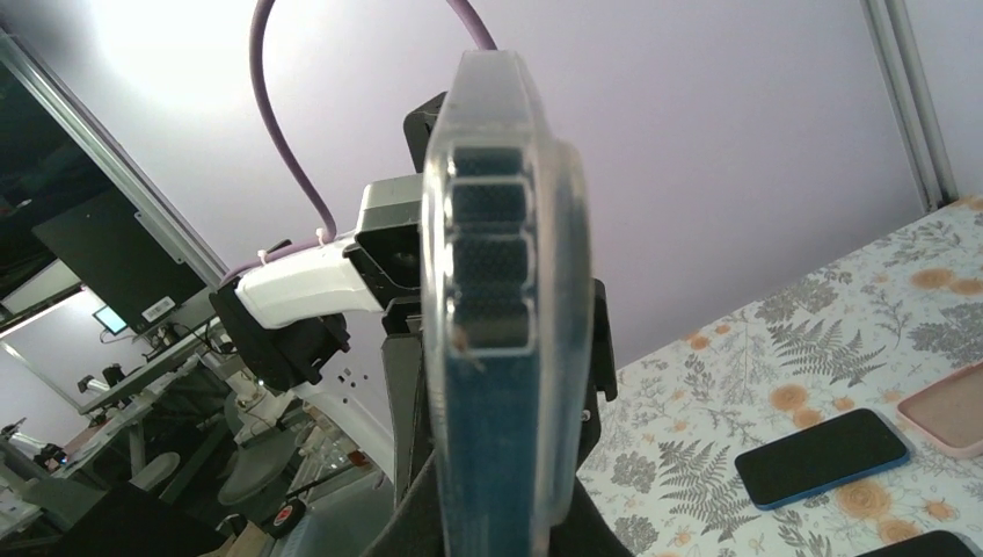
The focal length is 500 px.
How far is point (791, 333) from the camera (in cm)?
66.5
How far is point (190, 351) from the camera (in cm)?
96.8
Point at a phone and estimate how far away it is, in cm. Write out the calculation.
Position in the image: (847, 447)
Edge pixels: (811, 427), (832, 488)
Apparent size = √((832 - 811)² + (488 - 427)²) = 65 px
Actual size ≈ 6.8 cm
Depth = focal length · actual size / apparent size = 500 · 6.8 / 65 = 52.3 cm
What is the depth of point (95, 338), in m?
3.49
